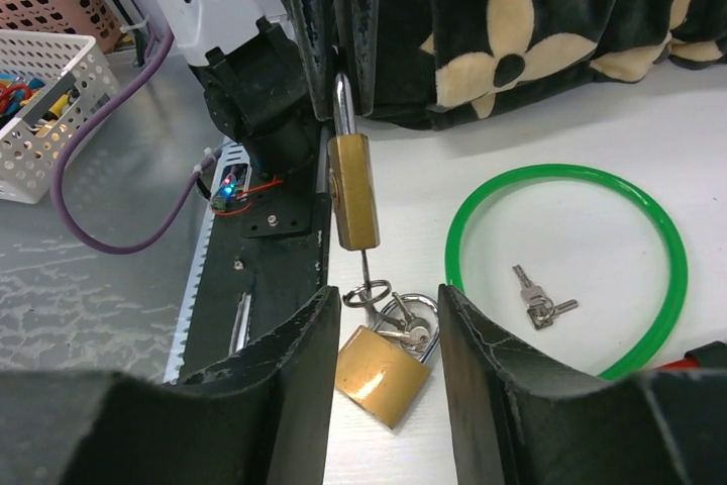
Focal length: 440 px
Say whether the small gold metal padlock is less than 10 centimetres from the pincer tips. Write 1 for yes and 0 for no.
0
